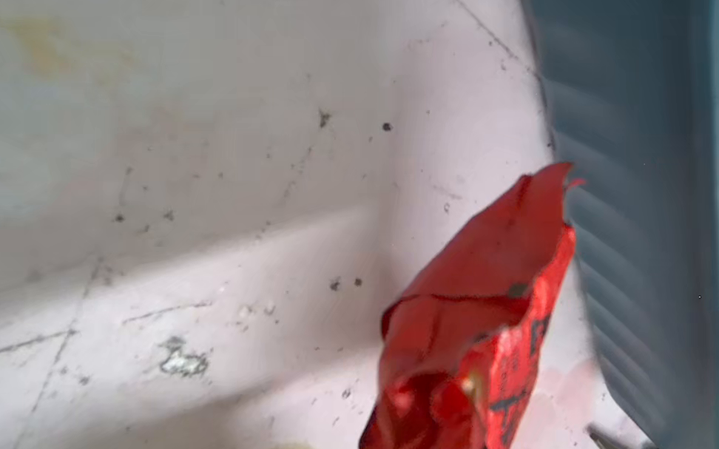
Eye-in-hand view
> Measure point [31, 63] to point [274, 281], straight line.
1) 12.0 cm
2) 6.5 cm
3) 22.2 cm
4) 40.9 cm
2
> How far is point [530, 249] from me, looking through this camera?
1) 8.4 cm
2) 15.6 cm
1
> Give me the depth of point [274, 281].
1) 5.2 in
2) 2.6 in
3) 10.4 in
1
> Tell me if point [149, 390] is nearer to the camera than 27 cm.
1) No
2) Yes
2
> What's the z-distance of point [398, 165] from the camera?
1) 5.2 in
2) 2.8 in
1
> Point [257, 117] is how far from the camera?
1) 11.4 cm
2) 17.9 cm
1
